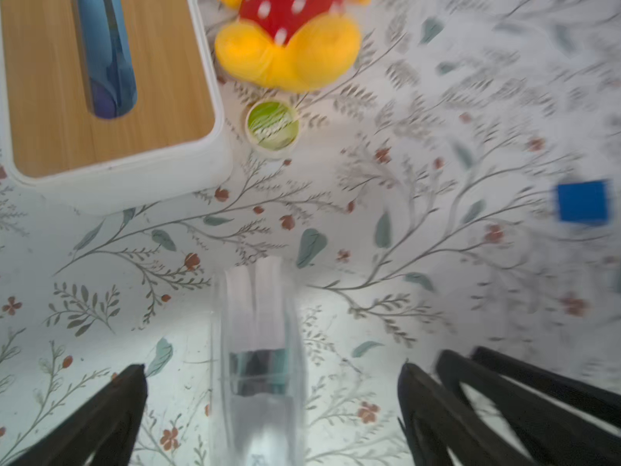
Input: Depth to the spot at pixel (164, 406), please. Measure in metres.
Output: It's 0.162 metres away.
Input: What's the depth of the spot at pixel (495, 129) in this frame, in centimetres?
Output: 23.6 centimetres from the camera.
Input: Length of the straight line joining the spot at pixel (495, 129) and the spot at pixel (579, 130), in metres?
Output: 0.071 metres
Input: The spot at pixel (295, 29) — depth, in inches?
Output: About 6.6 inches.
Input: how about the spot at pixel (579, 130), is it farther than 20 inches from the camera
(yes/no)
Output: no
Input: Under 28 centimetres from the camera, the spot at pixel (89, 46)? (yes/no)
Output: yes
